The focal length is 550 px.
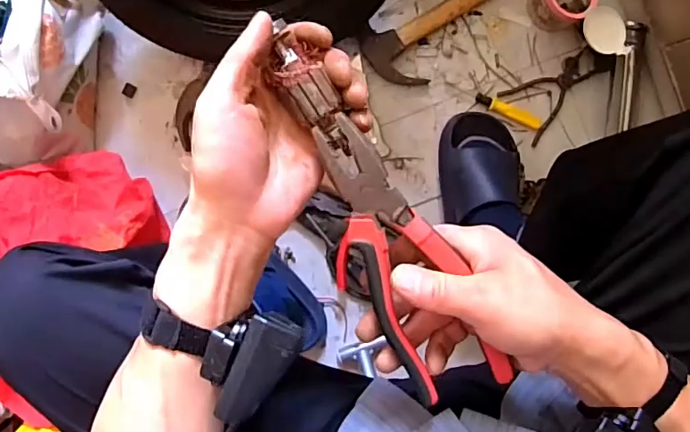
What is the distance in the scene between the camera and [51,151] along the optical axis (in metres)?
0.694

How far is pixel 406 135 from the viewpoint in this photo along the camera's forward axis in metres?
0.758

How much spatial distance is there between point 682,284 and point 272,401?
12.91 inches

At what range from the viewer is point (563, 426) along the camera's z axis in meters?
0.390

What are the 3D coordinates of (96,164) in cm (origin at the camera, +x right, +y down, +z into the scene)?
(-34.8, -6.9, 71.3)

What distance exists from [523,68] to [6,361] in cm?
72.4

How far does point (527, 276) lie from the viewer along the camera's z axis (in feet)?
0.977

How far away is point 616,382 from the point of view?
1.008 feet

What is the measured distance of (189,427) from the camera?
32.3 cm

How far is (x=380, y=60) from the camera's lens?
726 millimetres

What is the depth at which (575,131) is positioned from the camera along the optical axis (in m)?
0.753

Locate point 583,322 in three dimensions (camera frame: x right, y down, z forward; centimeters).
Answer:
(14.2, 6.5, 30.1)

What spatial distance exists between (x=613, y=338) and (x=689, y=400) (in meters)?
0.087

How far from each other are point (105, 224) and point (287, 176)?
43.0cm

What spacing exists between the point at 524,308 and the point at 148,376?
0.227 meters

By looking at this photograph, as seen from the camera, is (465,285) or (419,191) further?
(419,191)

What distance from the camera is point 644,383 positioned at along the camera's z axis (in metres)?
0.303

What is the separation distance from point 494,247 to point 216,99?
18.1cm

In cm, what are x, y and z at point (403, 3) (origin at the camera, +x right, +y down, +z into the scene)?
(8.6, -29.9, 73.5)
